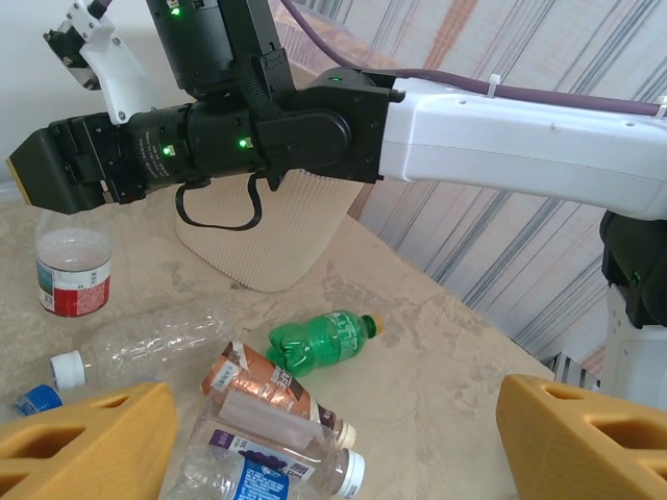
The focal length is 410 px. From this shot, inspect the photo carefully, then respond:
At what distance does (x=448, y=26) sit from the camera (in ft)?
2.183

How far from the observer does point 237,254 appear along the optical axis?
0.523m

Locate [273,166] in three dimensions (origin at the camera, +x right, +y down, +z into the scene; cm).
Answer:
(-3.6, -5.2, 26.3)

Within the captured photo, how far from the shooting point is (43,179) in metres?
0.278

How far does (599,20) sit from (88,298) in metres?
0.732

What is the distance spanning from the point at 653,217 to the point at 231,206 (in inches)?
15.54

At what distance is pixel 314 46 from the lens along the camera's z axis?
580 mm

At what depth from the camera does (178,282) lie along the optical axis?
1.691ft

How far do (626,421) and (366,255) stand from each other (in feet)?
2.147

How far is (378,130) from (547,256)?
571mm

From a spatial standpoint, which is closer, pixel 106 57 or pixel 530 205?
pixel 106 57

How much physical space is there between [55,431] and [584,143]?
0.264 meters

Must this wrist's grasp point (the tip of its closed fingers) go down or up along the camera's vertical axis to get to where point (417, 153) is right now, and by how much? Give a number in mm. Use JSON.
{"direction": "up", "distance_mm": 92}

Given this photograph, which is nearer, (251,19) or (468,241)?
(251,19)

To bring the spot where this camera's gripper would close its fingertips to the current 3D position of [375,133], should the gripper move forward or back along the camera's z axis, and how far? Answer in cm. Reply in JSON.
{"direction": "forward", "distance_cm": 14.9}

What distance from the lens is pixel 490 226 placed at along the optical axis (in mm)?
728

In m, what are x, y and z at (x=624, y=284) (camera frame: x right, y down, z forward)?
(0.225, 0.029, 0.306)

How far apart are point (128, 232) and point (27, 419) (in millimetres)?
524

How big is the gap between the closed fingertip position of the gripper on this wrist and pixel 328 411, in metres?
0.353

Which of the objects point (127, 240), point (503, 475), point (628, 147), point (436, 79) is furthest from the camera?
point (127, 240)

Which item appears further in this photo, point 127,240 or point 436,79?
point 127,240

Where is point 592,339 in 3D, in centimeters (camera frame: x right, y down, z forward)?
(45.2, 15.8, 69.1)

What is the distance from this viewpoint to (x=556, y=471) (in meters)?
0.071

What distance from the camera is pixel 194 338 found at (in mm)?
405

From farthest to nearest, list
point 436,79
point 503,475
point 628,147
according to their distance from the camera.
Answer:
point 503,475, point 436,79, point 628,147

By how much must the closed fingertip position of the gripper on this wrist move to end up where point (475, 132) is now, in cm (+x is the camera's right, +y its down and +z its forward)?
(8.5, -10.2, 14.4)

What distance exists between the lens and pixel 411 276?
2.391ft
